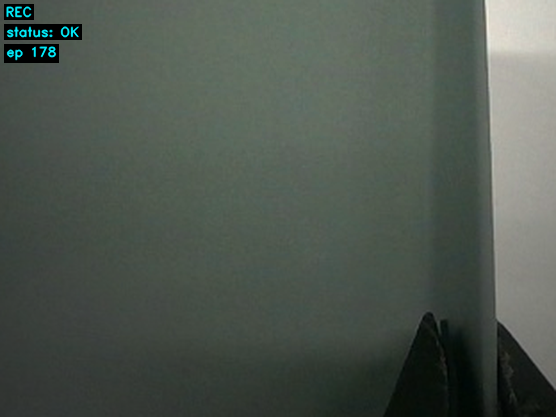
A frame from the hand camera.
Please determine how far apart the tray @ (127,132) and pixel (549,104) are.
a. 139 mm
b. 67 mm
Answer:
a. 139 mm
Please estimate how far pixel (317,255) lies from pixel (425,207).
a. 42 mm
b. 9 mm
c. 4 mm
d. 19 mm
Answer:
d. 19 mm
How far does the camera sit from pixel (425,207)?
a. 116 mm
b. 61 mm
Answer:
a. 116 mm
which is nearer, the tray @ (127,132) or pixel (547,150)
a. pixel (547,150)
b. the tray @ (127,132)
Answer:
b. the tray @ (127,132)
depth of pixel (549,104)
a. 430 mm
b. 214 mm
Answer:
b. 214 mm
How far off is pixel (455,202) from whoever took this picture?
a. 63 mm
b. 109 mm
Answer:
b. 109 mm
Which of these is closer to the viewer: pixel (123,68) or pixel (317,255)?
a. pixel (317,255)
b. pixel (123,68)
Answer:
a. pixel (317,255)
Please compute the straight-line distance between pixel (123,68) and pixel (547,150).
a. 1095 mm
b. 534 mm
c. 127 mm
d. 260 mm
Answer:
c. 127 mm
